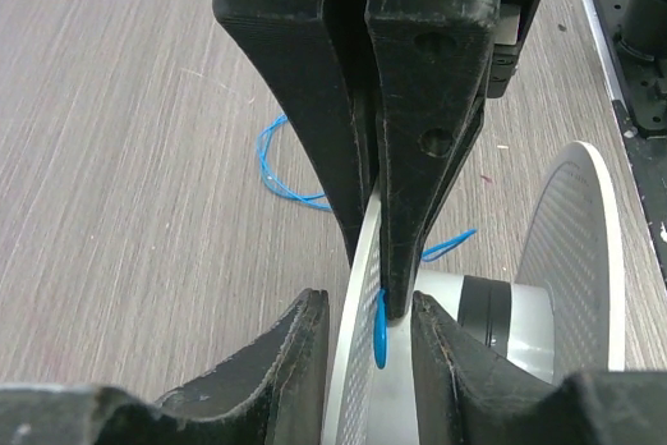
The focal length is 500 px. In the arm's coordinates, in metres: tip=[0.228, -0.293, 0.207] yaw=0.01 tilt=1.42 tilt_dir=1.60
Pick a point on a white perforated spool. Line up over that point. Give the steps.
White perforated spool: at (571, 257)
Where the gripper would land: (369, 303)
Gap right in the image ≈ 0.065 m
Gap up in the image ≈ 0.019 m
Image right, in the arm's axes = (cos(yaw), sin(yaw)) = (cos(0.01), sin(0.01)) = (1.000, 0.010)
Image up, in the arm's axes = (-sin(yaw), cos(yaw)) = (-0.010, 1.000)
Move = gap right · image right + gap up · image up = 0.065 · (1.000, 0.010) + 0.019 · (-0.010, 1.000) = (0.065, 0.020) m
Target = tip + move = (0.228, -0.293) + (0.065, 0.020) = (0.293, -0.273) m
Length of the move = √(0.065² + 0.020²) = 0.068 m
Lined up to begin with (within 0.02 m)? 0.068 ≥ 0.02, so no
